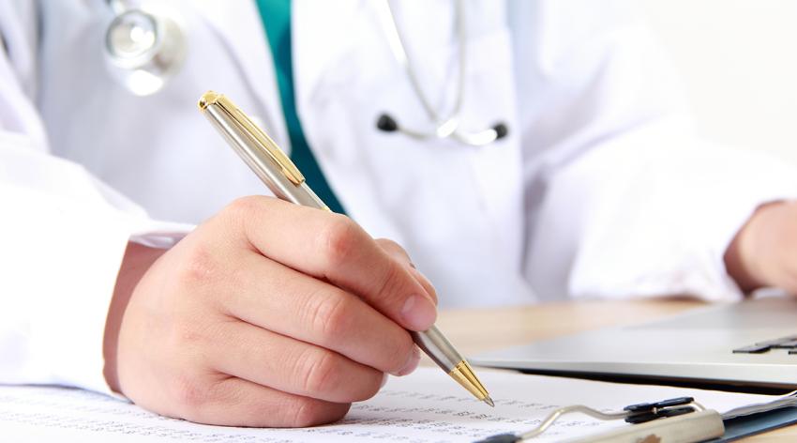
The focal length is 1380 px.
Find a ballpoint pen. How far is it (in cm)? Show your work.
Location: (303, 195)
Endpoints: (204, 94), (491, 404)
Span in the image = √((491 - 204)² + (404 - 94)²) = 422 px
True span ≈ 12.8 cm
Distance from the camera = focal length × true span / span in the image = 1380 × 12.8 / 422 = 41.9 cm
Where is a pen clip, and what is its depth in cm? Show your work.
Location: (253, 134)
Endpoints: (207, 91), (304, 180)
Span in the image = √((304 - 207)² + (180 - 91)²) = 132 px
True span ≈ 4.0 cm
Distance from the camera = focal length × true span / span in the image = 1380 × 4.0 / 132 = 41.8 cm
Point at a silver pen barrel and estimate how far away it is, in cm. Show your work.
Location: (262, 161)
Endpoints: (205, 108), (328, 209)
Span in the image = √((328 - 205)² + (209 - 108)²) = 159 px
True span ≈ 4.9 cm
Distance from the camera = focal length × true span / span in the image = 1380 × 4.9 / 159 = 42.5 cm
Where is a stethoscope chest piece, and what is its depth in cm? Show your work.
Location: (143, 50)
Endpoints: (137, 7), (150, 94)
Span in the image = √((150 - 137)² + (94 - 7)²) = 88 px
True span ≈ 4.5 cm
Distance from the camera = focal length × true span / span in the image = 1380 × 4.5 / 88 = 70.6 cm
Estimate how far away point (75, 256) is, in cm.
49.3
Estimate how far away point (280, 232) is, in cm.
41.0
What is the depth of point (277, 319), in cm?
41.4
